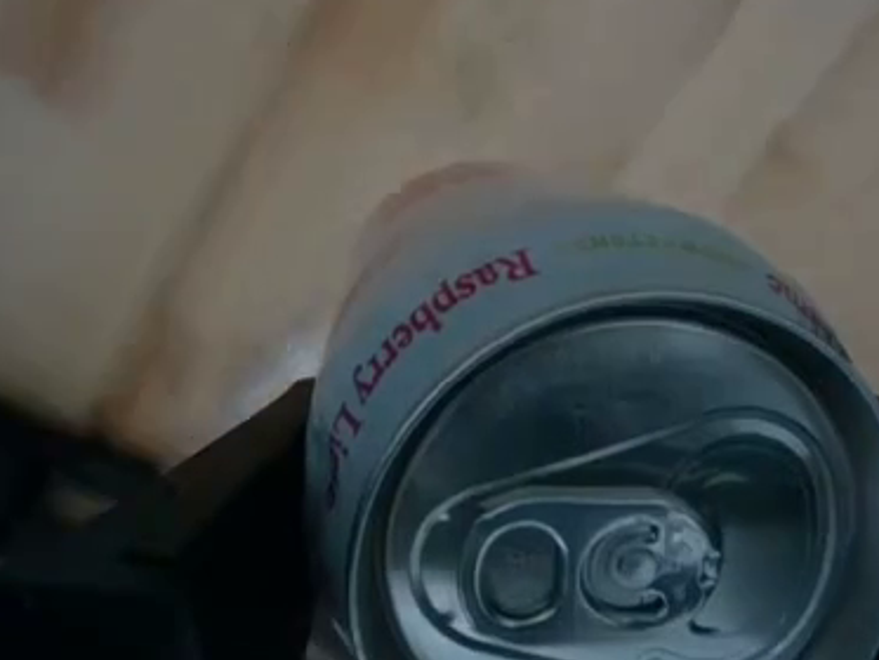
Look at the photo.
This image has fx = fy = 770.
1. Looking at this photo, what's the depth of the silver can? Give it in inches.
2.8 in
